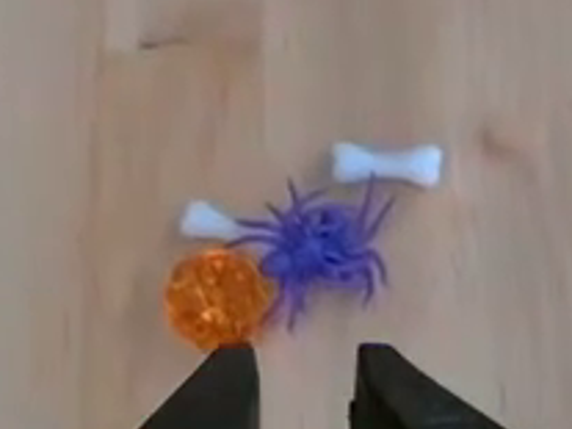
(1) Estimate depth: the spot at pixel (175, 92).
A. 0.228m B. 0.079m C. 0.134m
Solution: A. 0.228m
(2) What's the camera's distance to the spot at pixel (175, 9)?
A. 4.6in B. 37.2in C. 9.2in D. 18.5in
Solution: C. 9.2in
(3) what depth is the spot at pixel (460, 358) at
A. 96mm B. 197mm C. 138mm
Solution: B. 197mm
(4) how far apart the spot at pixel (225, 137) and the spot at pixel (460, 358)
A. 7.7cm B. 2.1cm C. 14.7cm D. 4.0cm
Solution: A. 7.7cm
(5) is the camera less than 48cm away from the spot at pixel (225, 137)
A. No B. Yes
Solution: B. Yes
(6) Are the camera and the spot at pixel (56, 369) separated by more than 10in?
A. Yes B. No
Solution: B. No
